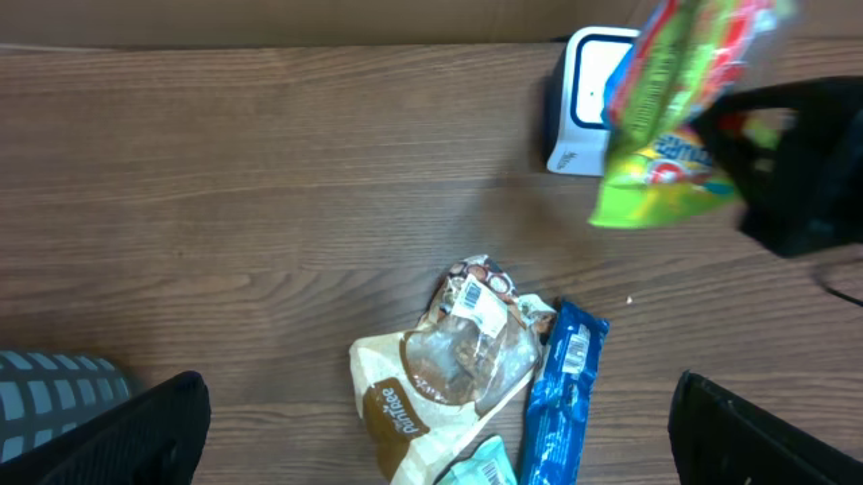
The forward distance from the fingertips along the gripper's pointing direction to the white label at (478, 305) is 269 millimeters.
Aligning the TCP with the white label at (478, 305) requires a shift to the right.
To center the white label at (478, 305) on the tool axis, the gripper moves 40 millimeters right and 156 millimeters down.
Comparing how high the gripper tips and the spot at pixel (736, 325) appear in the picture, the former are lower.
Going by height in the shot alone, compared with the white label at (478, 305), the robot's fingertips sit lower.
